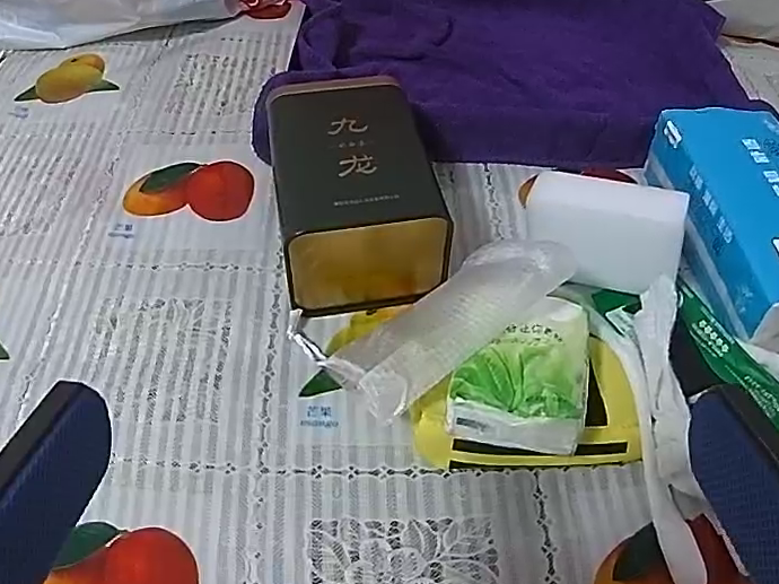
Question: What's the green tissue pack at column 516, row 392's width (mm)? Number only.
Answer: 50

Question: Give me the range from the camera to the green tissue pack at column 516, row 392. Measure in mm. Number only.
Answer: 260

